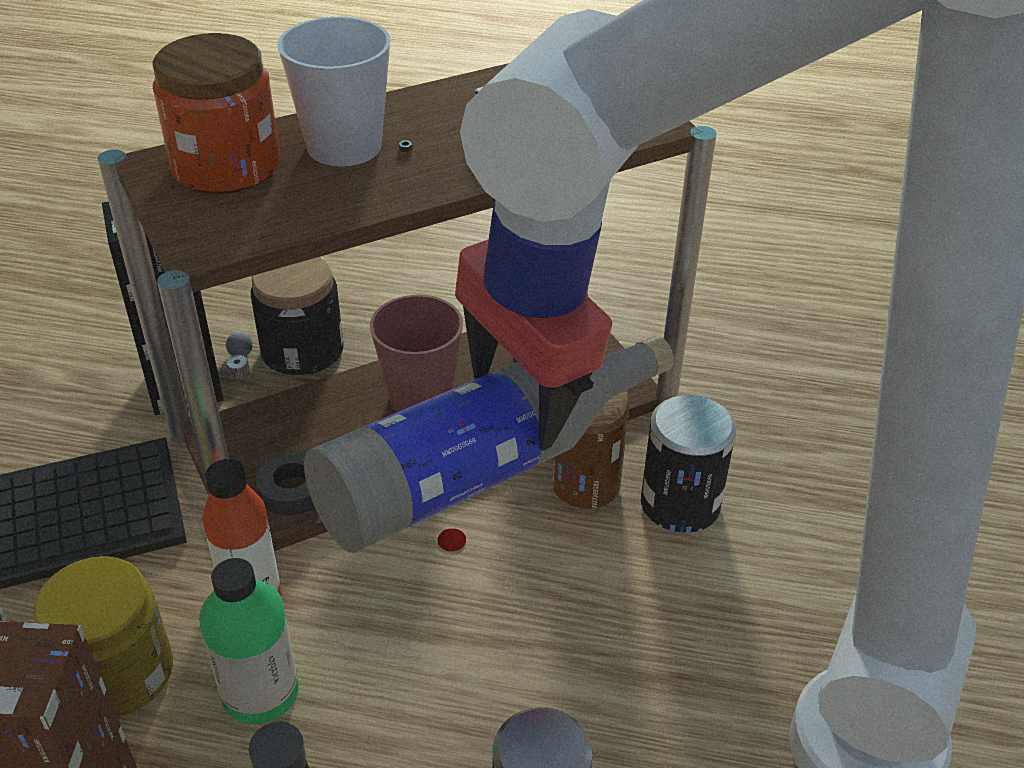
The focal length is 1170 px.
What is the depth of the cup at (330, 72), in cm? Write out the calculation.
Actual span ≈ 11.6 cm
Opposite edges: (323, 163), (336, 16)
Apparent span = √((336 - 323)² + (163 - 16)²) = 148 px
Depth = focal length · actual span / apparent span = 1170 · 11.6 / 148 = 91.7 cm
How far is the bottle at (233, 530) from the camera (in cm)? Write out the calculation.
Actual span ≈ 4.8 cm
Opposite edges: (206, 536), (268, 524)
Apparent span = √((268 - 206)² + (536 - 524)²) = 63 px
Depth = focal length · actual span / apparent span = 1170 · 4.8 / 63 = 89.1 cm
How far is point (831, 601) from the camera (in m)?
1.012
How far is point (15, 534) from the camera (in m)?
1.038
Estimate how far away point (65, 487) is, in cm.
107.6
